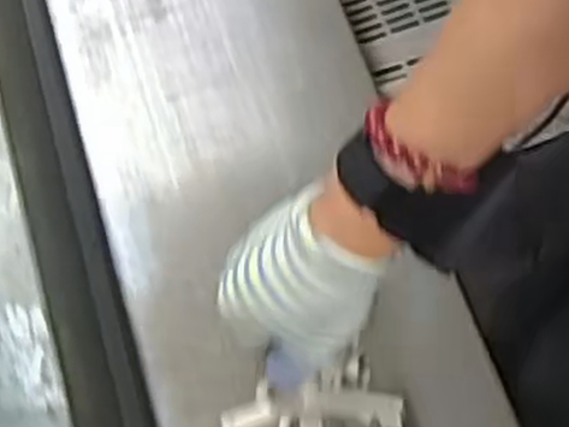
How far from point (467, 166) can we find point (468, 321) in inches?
11.05

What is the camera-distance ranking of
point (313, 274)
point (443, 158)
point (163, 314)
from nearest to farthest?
point (443, 158), point (313, 274), point (163, 314)

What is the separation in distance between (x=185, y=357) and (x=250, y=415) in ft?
0.400

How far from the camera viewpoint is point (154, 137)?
757 mm

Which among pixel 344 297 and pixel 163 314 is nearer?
pixel 344 297

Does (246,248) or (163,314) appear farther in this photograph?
(163,314)

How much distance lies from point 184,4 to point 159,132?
128 mm

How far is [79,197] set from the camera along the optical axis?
747mm

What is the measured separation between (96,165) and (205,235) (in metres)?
0.113

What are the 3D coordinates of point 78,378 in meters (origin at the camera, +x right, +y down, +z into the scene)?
(-0.152, 0.119, 0.690)

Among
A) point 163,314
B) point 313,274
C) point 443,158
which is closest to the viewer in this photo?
point 443,158

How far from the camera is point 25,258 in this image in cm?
53.7

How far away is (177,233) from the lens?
731mm

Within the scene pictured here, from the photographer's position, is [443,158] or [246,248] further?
[246,248]

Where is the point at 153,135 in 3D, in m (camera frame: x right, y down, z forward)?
(-0.109, -0.065, 0.757)

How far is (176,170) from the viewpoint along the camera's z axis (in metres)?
0.750

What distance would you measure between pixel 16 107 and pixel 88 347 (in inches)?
8.03

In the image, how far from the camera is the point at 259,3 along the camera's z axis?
0.808 m

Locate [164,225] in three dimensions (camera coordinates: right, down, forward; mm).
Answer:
(-96, 9, 735)

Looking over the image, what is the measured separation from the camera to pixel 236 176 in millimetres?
739

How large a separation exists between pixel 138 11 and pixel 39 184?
17.9 cm

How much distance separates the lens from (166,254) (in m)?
0.728

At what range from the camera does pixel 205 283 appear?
2.341ft
